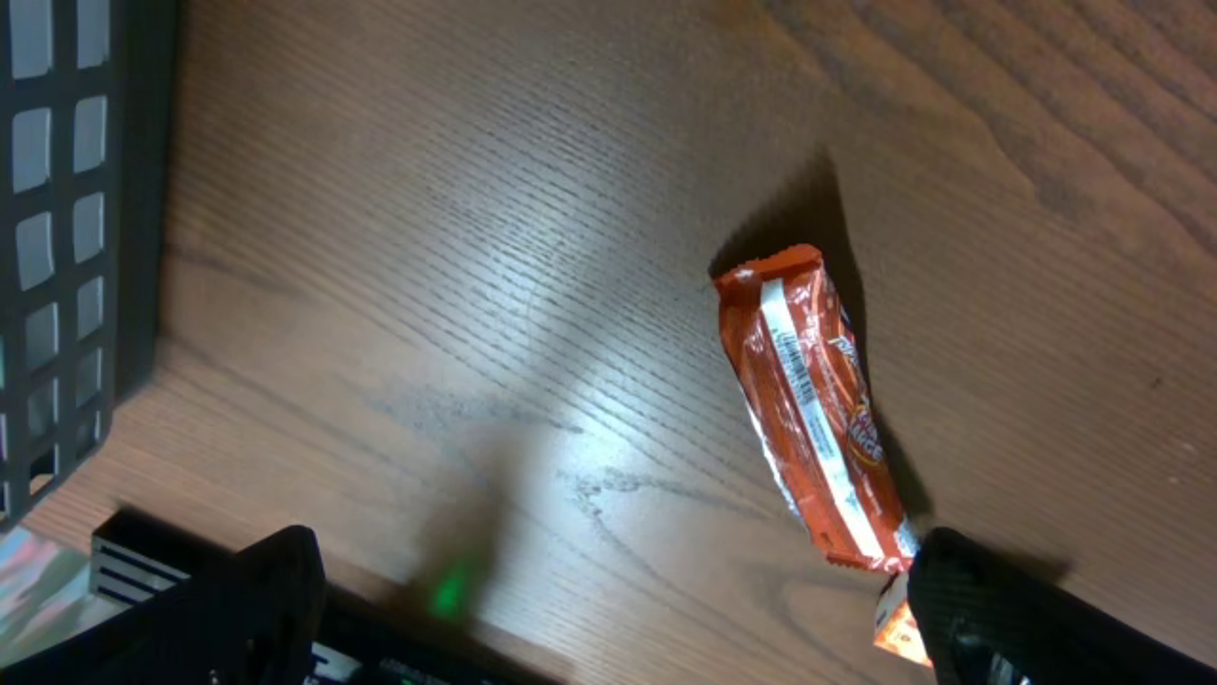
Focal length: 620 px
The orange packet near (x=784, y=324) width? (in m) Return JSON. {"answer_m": 0.046}
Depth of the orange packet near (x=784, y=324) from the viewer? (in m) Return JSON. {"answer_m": 0.234}
